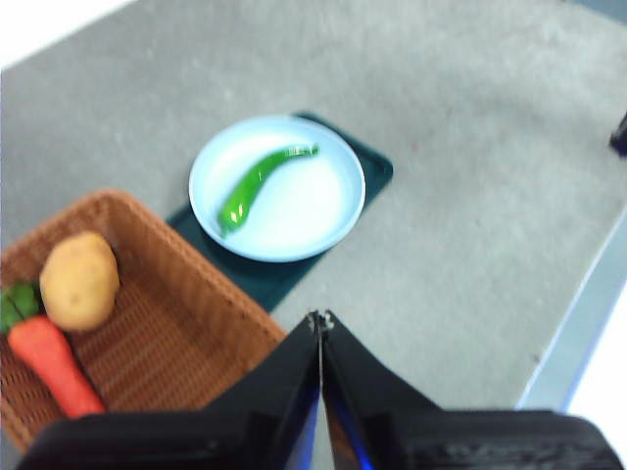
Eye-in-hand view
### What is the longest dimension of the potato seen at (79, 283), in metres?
0.088

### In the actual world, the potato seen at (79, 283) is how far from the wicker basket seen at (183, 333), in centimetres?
10.2

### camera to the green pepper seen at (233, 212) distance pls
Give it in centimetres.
49.0

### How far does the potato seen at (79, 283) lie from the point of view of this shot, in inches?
15.5

